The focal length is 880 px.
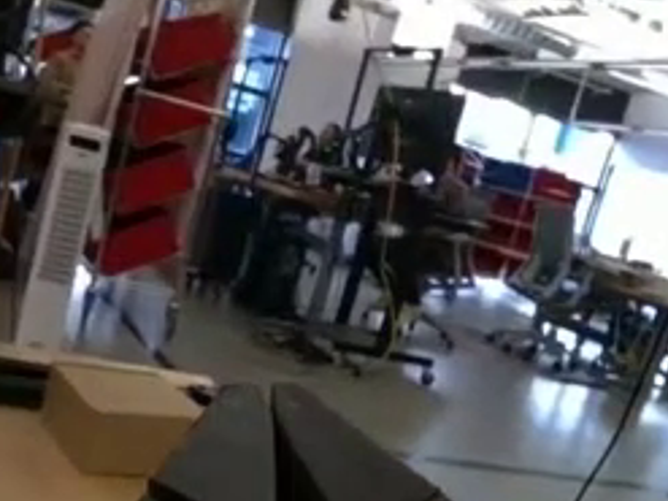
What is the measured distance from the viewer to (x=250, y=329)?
5166 mm

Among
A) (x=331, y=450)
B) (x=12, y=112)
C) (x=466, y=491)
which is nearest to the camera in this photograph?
(x=331, y=450)

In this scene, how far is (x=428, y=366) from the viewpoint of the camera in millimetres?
5261

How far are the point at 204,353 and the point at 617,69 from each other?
3.713 metres

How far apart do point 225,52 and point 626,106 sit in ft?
10.514

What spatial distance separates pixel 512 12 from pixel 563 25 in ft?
1.221

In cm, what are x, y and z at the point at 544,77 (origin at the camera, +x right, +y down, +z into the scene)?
(140.6, -118.8, 643.2)

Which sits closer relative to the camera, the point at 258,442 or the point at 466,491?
the point at 258,442

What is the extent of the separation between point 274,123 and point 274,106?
106 millimetres

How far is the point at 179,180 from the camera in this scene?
4772 millimetres

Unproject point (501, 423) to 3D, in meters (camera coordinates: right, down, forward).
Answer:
(0.821, 0.883, 4.663)

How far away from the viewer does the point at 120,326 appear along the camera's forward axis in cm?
432.0

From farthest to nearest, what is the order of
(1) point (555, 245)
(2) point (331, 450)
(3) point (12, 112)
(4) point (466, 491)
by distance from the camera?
(1) point (555, 245) → (4) point (466, 491) → (3) point (12, 112) → (2) point (331, 450)

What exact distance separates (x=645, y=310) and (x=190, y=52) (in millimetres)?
3607

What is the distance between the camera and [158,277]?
511.9 centimetres

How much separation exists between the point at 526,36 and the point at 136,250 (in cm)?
321.8

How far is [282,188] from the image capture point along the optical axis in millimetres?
5293

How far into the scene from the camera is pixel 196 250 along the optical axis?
18.662 ft

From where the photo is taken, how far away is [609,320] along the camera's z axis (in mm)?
6387

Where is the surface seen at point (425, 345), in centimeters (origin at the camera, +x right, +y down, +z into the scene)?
(55.5, 61.0, 581.1)

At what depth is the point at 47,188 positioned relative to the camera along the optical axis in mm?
3345

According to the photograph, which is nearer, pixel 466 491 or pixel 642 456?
pixel 466 491

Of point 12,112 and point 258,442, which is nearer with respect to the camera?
point 258,442
